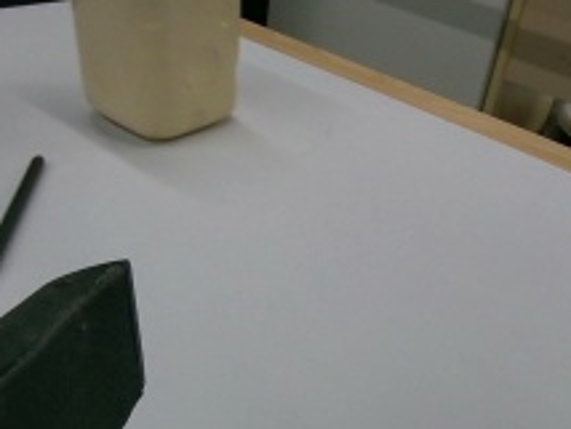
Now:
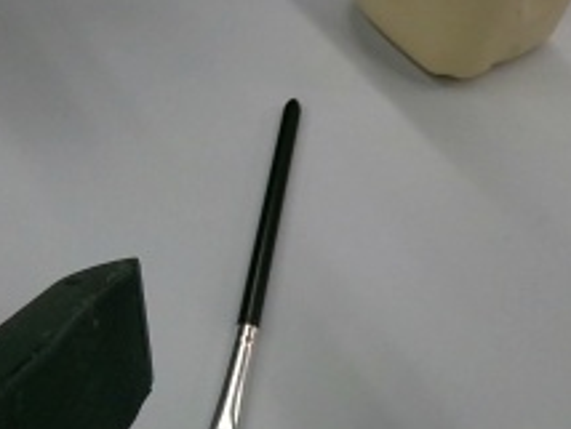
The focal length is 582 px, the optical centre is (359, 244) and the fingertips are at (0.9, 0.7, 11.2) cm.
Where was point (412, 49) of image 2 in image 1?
[130, 123]
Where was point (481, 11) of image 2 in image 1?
[161, 85]
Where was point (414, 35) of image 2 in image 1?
[128, 112]
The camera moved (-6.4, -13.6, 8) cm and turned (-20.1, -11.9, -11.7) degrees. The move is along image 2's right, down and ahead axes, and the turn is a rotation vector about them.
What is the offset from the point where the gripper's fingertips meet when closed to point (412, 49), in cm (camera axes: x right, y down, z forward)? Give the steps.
Same point in image 1: (130, 123)
Lens distortion: small
With the camera's turn undone = (130, 123) rotated by (20.1, 11.9, 11.7) degrees = (290, -141)
Shift in y = -141 - 49 = -190 px
Pixels from centre = -141 - 244 = -385 px
Depth = (focal length * move down - pixels from centre * move ahead) / shift = (582 * (-13.6) - (-385) * 8) / (-190) = (-7915.2 - (-3080)) / (-190) = -4835.2 / (-190) = 25.4 cm
Right of the camera = (x - centre x) * depth / focal length = (412 - 359) * 25.4 / 582 = 2.3 cm
Down from the camera = (y - centre y) * depth / focal length = (49 - 244) * 25.4 / 582 = -8.5 cm
Offset = (right, down, depth) - fingertips = (2.3, -8.5, 25.4) - (0.9, 0.7, 11.2) = (1.4, -9.2, 14.2) cm
Is that point where the fingertips would close? no
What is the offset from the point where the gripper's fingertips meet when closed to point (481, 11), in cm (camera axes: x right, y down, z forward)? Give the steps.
Same point in image 1: (161, 85)
Lens distortion: small
With the camera's turn undone = (161, 85) rotated by (20.1, 11.9, 11.7) degrees = (328, -187)
Shift in y = -187 - 11 = -198 px
Pixels from centre = -187 - 244 = -431 px
Depth = (focal length * move down - pixels from centre * move ahead) / shift = (582 * (-13.6) - (-431) * 8) / (-198) = (-7915.2 - (-3448)) / (-198) = -4467.2 / (-198) = 22.6 cm
Right of the camera = (x - centre x) * depth / focal length = (481 - 359) * 22.6 / 582 = 4.7 cm
Down from the camera = (y - centre y) * depth / focal length = (11 - 244) * 22.6 / 582 = -9.0 cm
Offset = (right, down, depth) - fingertips = (4.7, -9.0, 22.6) - (0.9, 0.7, 11.2) = (3.8, -9.7, 11.4) cm
Is that point where the fingertips would close? no
